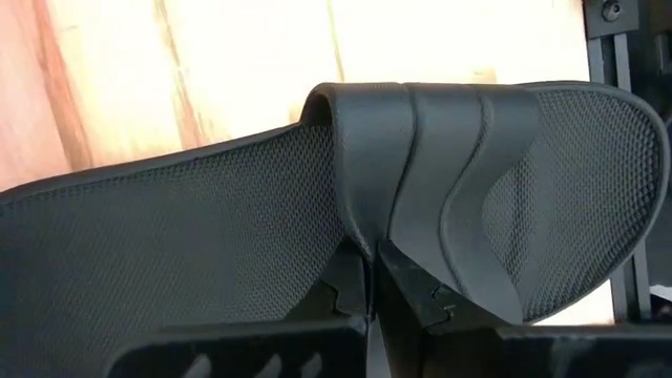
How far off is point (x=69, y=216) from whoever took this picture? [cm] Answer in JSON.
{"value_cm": 11.8}
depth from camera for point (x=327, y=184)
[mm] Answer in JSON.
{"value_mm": 120}
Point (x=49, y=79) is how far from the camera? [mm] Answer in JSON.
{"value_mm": 131}
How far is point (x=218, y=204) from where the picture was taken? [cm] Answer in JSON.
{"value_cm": 12.2}
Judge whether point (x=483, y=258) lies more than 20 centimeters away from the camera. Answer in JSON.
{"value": false}
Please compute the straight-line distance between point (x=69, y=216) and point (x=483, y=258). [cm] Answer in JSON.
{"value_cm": 15.3}
